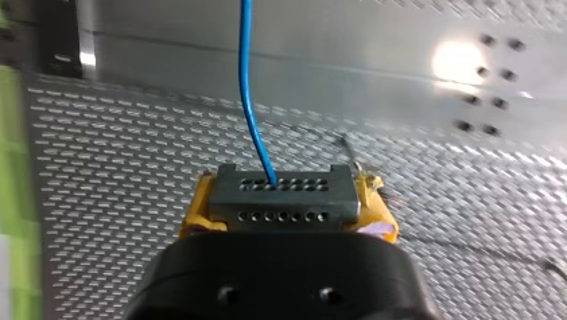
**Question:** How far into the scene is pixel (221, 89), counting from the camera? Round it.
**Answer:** 47 centimetres.

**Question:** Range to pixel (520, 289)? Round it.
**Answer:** 54 centimetres.

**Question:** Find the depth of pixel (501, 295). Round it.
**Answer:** 54 centimetres.

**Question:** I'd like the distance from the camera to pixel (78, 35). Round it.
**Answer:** 45 centimetres.

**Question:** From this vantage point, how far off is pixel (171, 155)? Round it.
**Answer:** 50 centimetres.

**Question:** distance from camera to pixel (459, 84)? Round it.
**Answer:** 46 centimetres.

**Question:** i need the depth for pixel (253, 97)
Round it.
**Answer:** 47 centimetres.

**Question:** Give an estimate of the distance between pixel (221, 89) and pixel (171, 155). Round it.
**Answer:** 11 centimetres.

